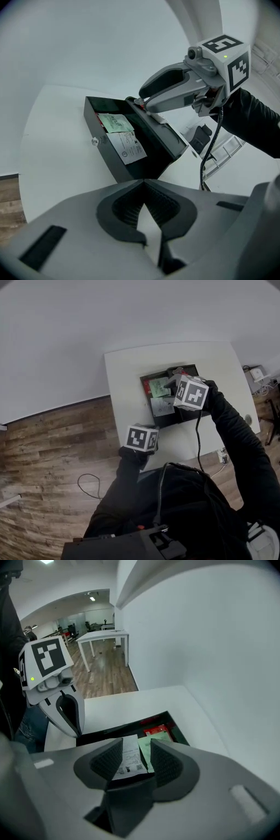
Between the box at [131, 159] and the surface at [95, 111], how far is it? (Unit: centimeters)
Roughly 17.9 centimetres
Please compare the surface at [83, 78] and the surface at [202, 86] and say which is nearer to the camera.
The surface at [202, 86]
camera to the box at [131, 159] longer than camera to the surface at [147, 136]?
No
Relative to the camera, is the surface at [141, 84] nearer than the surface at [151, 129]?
No
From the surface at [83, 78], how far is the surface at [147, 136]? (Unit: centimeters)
Roughly 36.7 centimetres
